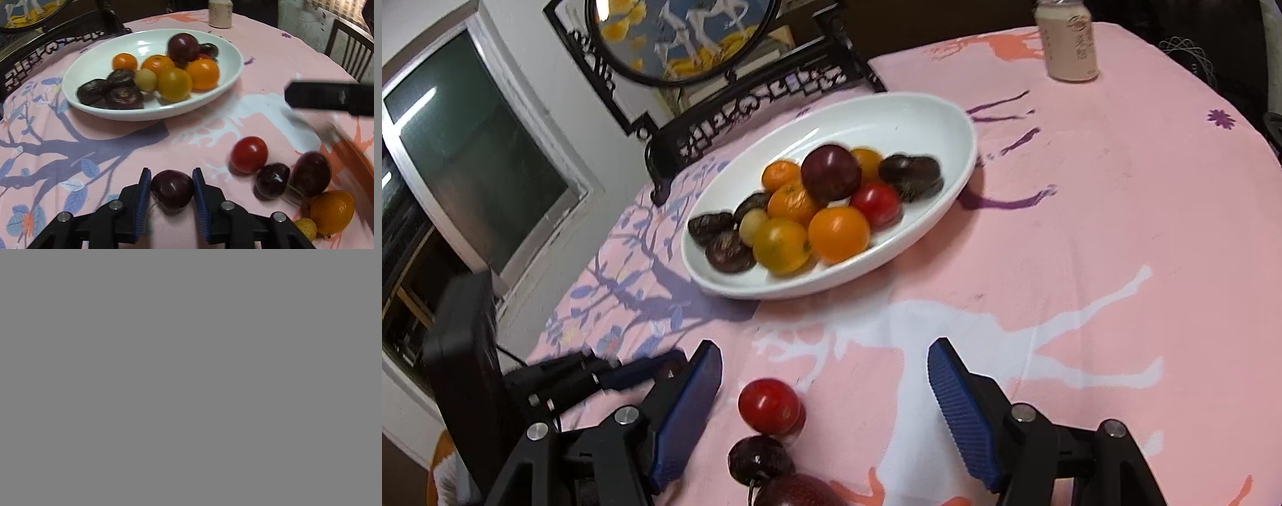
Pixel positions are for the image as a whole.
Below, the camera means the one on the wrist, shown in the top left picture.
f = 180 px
The true width of the dark cherry near <172, 188> is three centimetres.
In this image, the depth of the dark cherry near <172, 188> is roughly eleven centimetres.
